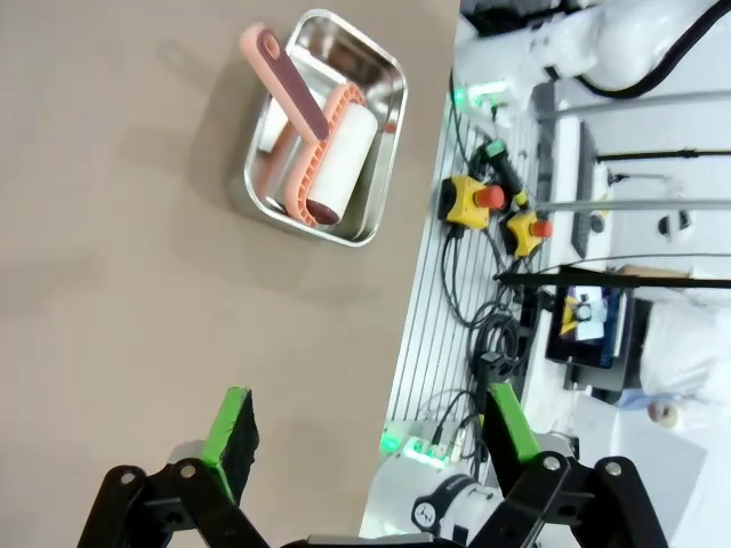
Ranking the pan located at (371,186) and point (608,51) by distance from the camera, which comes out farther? Point (608,51).
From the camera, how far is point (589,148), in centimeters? 115.5 centimeters.
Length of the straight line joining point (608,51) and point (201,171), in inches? 24.4 inches.
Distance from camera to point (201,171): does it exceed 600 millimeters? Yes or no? No.
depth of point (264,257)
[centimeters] 33.8 centimeters.
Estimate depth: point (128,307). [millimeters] 265 millimeters.
